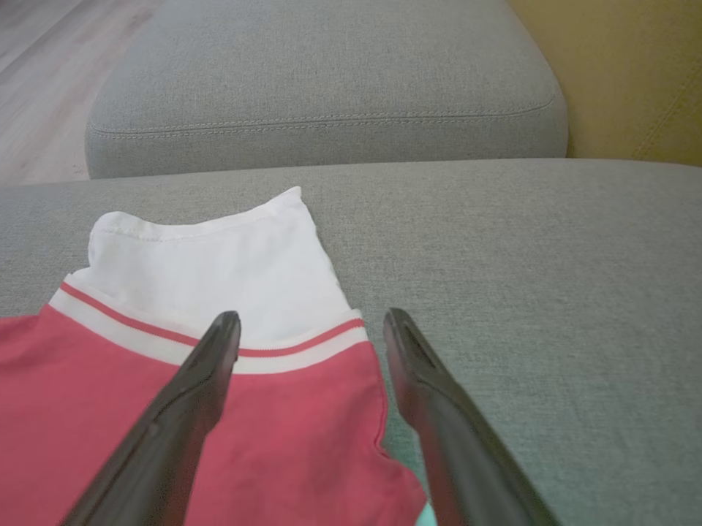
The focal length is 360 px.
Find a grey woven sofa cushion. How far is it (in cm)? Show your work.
Pixel: (258, 82)
Opposite edges: (102, 90), (549, 69)
Span in the image = sqrt((549 - 102)^2 + (90 - 69)^2) = 447 px
Actual span: about 50.1 cm
Distance = focal length * actual span / span in the image = 360 * 50.1 / 447 = 40.3 cm
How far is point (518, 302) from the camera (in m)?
0.177
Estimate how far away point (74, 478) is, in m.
0.136
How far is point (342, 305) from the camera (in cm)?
17.2
